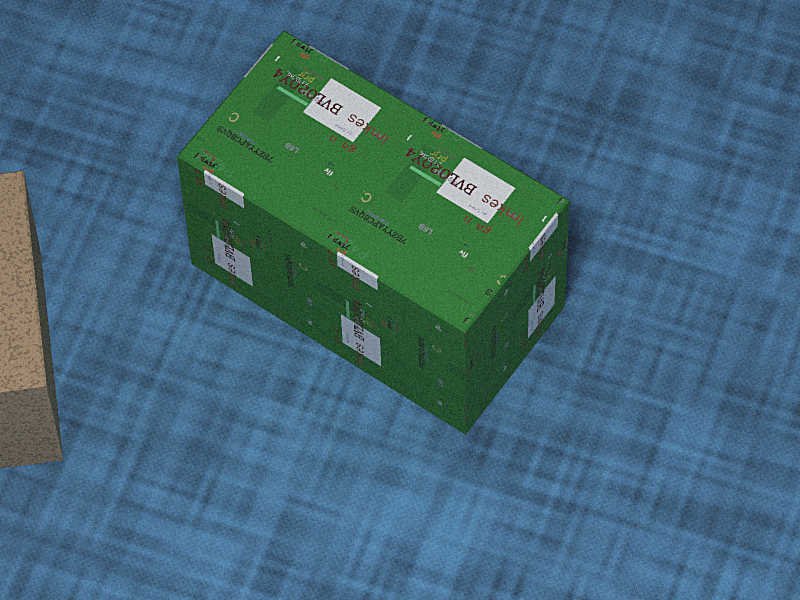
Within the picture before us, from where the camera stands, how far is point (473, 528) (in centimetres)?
126.7

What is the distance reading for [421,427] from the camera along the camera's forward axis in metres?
1.285

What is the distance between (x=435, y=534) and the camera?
1.266 m

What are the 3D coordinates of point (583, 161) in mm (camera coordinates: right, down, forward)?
(67, -50, 1335)

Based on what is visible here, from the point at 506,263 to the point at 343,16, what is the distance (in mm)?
177

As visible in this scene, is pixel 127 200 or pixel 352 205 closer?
pixel 352 205

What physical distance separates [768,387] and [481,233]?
0.422ft

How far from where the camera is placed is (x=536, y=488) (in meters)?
1.273

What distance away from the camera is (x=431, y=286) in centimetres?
122.3

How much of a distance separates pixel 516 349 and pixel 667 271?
0.069 meters

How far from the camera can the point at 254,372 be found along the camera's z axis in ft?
4.254

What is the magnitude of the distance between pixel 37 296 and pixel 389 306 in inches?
4.74

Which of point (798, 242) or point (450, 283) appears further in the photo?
point (798, 242)

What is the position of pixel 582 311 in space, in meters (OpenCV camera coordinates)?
(0.065, 0.004, 1.306)

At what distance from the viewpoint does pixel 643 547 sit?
1262 millimetres

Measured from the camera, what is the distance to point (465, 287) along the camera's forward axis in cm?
122.3

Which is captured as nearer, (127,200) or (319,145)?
(319,145)
